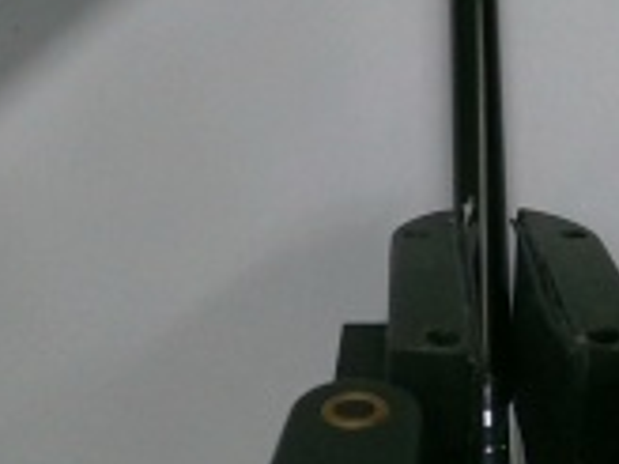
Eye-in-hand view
| measured depth of the spot at 394,299 | 3 in |
| the spot at 35,209 distance from viewpoint | 5 in |
| camera depth of the spot at 447,99 | 5 in |
| direct distance the spot at 394,299–the spot at 96,435 | 2 in |
| the spot at 28,288 depth (from camera) | 5 in |
| the spot at 58,92 distance from viewpoint | 5 in |
